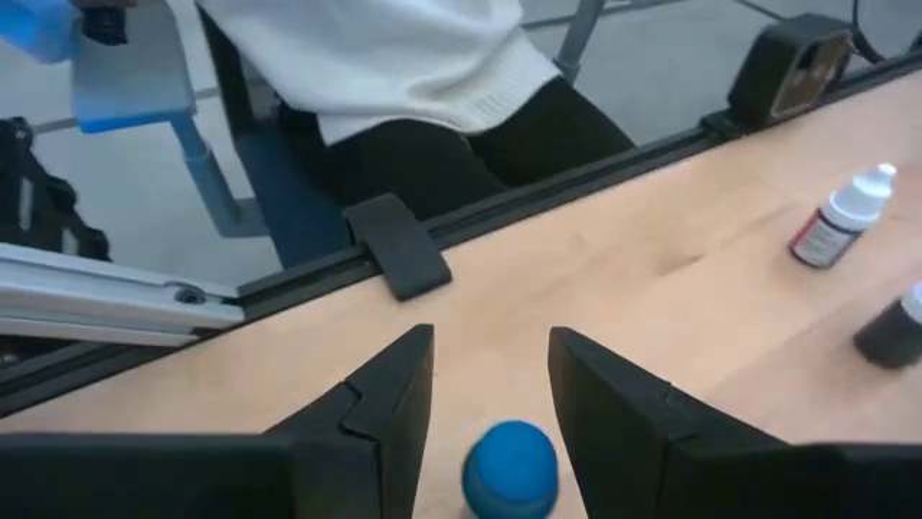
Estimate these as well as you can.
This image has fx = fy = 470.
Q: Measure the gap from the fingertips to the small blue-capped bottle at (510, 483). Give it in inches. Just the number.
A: 1.3
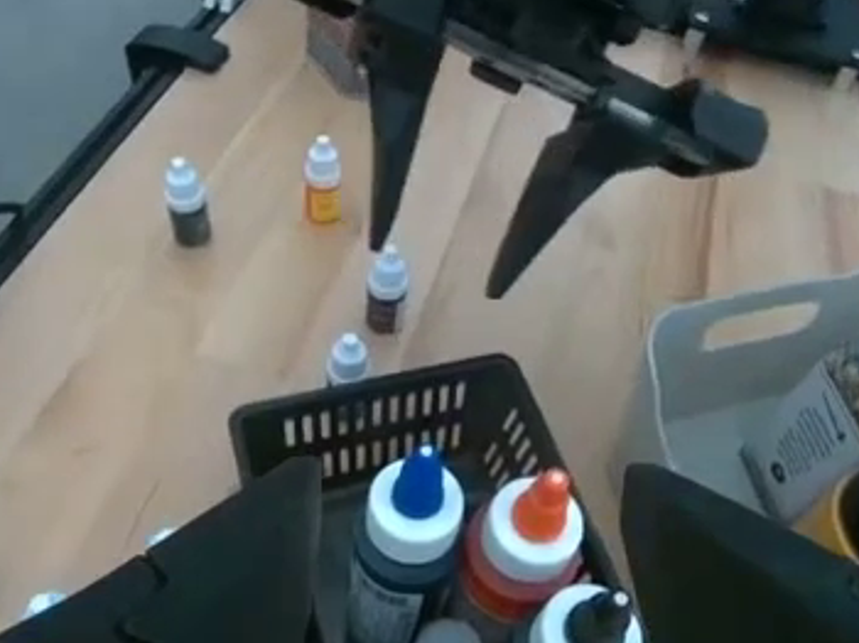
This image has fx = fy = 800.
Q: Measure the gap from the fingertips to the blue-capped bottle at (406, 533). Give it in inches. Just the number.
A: 4.7
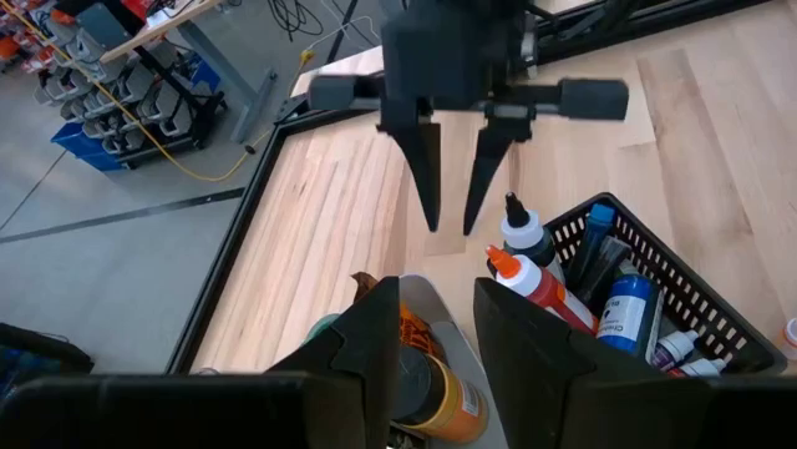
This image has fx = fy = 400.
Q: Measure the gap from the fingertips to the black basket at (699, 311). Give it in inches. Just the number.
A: 9.8
